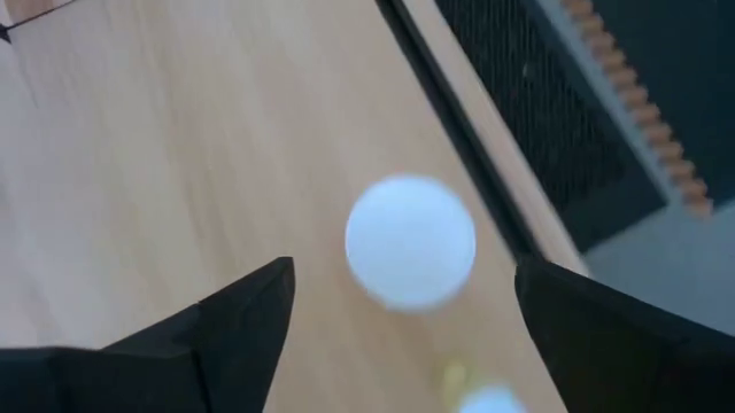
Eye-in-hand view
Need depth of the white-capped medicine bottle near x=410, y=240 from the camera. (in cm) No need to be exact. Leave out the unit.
12

